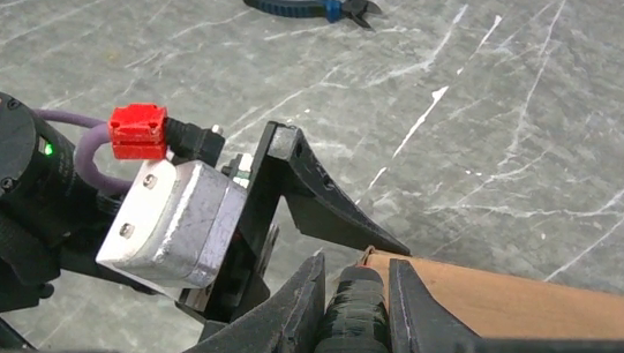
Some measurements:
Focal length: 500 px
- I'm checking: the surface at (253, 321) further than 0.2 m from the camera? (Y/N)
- N
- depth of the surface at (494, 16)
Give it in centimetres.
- 54.6 cm
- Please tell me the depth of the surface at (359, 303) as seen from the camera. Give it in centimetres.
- 12.0 cm
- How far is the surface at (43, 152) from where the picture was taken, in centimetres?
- 22.2 cm
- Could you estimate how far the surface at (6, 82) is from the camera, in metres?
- 0.574 m
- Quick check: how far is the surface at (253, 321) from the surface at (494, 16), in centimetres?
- 54.0 cm
